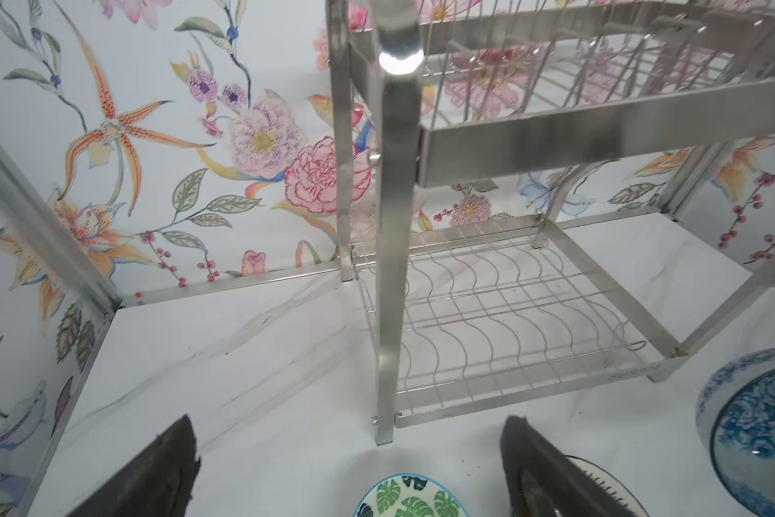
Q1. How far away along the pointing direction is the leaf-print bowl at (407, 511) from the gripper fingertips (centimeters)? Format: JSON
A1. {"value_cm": 11.6}

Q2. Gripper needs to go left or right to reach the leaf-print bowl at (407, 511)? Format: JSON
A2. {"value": "right"}

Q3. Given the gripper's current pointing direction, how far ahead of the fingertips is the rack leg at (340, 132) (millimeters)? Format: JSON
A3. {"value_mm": 302}

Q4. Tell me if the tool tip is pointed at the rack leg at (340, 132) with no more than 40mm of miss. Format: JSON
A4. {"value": false}

